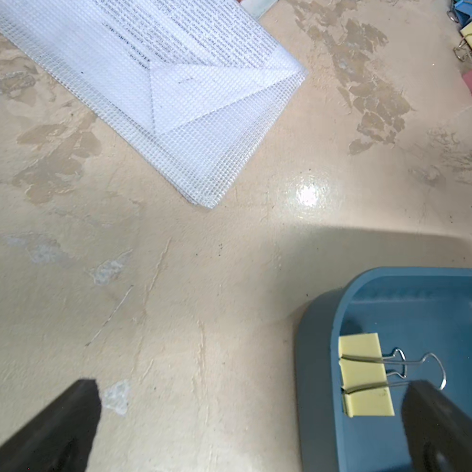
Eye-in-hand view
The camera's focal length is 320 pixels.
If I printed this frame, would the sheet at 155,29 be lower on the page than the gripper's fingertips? No.
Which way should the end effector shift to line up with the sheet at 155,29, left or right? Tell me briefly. That's left.
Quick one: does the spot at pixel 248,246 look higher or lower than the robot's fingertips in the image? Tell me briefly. In the image, the spot at pixel 248,246 appears higher than the robot's fingertips.
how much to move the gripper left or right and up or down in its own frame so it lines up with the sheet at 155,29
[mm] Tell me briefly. You'd move 80 mm left and 95 mm up.
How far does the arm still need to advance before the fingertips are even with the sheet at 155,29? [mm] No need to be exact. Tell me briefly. 224 mm ahead.
